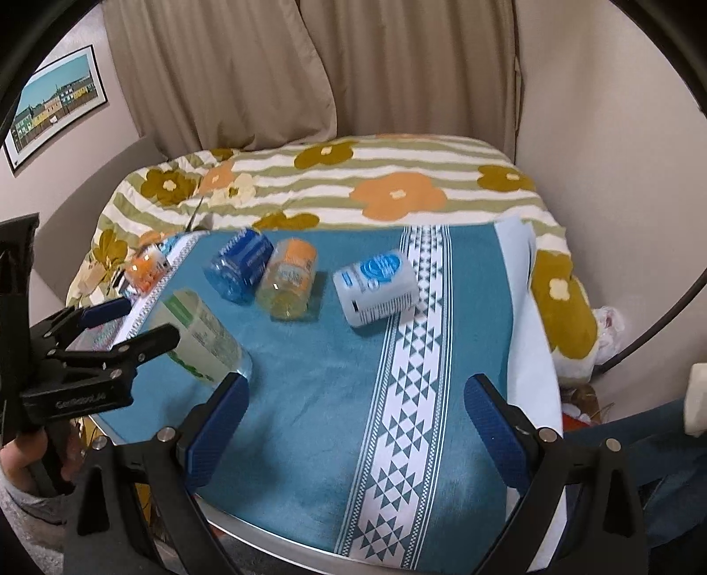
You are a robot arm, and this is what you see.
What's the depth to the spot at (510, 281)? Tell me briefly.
Estimated at 29.2cm.
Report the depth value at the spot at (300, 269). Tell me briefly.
Approximately 29.0cm.
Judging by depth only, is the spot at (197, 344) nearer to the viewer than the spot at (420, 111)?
yes
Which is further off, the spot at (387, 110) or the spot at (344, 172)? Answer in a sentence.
That would be the spot at (387, 110).
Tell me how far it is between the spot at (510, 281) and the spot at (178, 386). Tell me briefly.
Straight line: 42.7cm.
